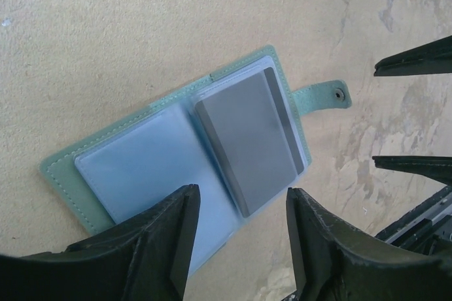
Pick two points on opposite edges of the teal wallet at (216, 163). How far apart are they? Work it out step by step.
Physical span ≈ 17.7 cm
Opposite edges: (88, 231), (349, 95)
Span in pixels = √((349 − 88)² + (231 − 95)²) = 294 px
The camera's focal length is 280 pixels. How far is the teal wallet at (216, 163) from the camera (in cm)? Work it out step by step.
Distance from the camera = focal length × physical span ÷ span in pixels = 280 × 17.7 ÷ 294 = 16.9 cm
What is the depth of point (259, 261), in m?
0.222
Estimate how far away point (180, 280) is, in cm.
11.6
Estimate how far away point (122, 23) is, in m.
0.146
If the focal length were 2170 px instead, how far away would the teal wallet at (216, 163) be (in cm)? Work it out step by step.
Distance from the camera = focal length × physical span ÷ span in pixels = 2170 × 17.7 ÷ 294 = 130.6 cm
